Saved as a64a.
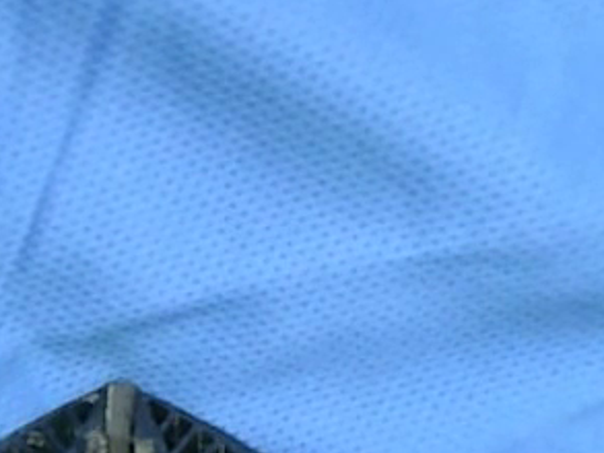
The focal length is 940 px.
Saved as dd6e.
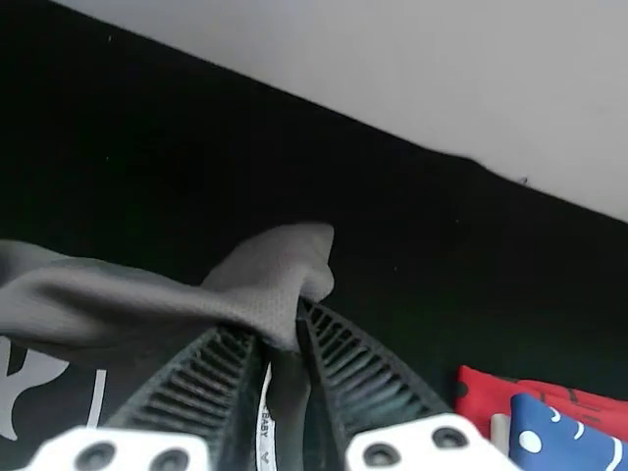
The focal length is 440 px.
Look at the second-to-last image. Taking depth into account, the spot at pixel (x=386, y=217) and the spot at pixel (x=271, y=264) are 2 cm apart.
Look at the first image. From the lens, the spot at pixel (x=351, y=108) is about 13 cm away.
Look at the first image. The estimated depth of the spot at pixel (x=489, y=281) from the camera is 14 cm.
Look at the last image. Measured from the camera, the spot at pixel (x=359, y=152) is 34 cm away.
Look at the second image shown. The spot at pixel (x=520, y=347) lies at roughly 30 cm from the camera.
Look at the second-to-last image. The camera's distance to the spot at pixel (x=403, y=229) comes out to 13 cm.
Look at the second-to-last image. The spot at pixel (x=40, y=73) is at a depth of 13 cm.
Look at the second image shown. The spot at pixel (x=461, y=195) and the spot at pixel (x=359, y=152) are 8 cm apart.
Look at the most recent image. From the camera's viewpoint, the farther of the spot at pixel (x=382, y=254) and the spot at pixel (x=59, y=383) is the spot at pixel (x=382, y=254).
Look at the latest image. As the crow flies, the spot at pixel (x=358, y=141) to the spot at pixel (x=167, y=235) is 16 cm.
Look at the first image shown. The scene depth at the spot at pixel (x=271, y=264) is 13 cm.
